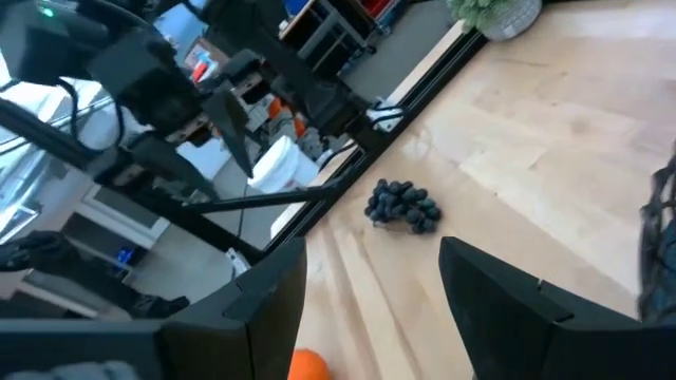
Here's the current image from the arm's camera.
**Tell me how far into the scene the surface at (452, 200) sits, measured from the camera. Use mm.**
460

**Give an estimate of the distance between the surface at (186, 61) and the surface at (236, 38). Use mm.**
2943

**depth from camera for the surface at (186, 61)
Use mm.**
3091

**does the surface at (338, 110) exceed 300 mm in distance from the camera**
Yes

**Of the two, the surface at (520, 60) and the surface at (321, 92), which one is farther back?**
surface at (321, 92)

